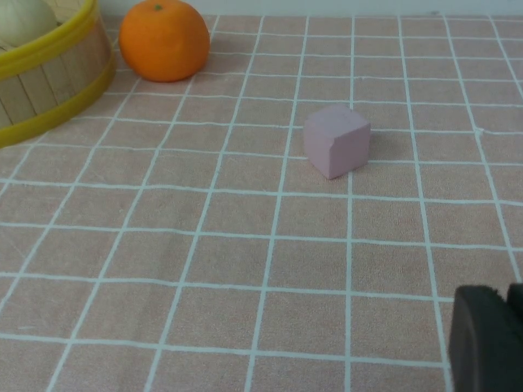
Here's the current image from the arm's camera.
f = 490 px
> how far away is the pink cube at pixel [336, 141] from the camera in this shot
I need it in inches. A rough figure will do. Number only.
13
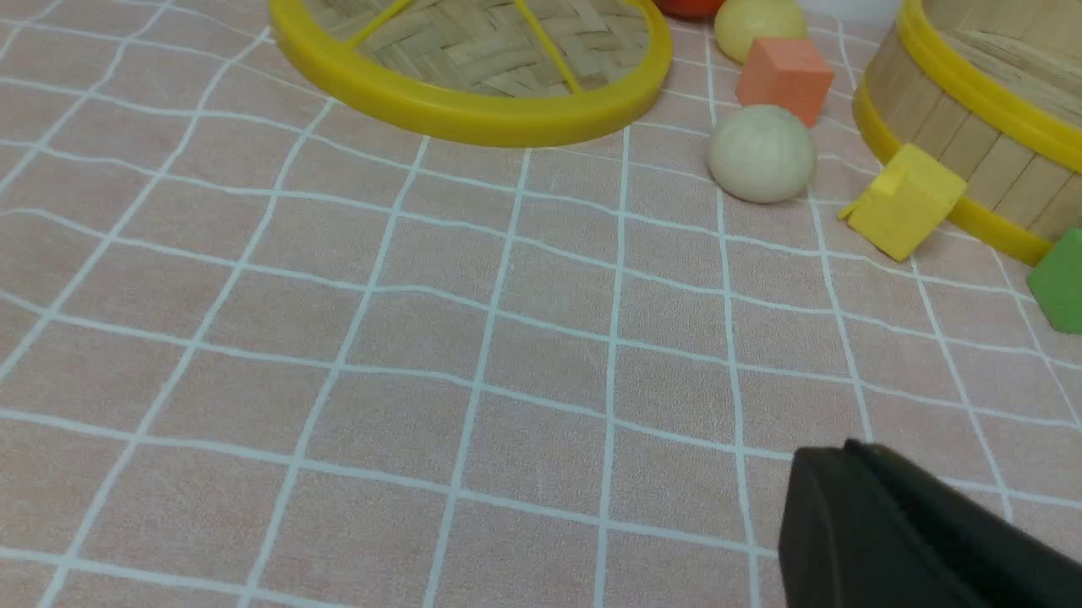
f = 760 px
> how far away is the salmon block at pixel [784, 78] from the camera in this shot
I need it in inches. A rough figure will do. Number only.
16
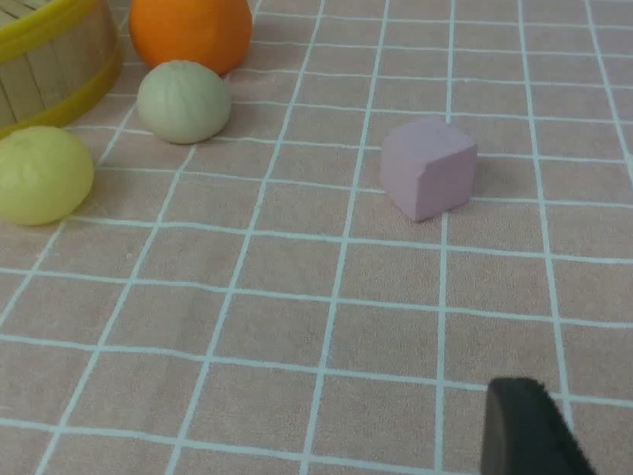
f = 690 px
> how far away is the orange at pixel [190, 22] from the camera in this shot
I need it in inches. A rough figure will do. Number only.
17
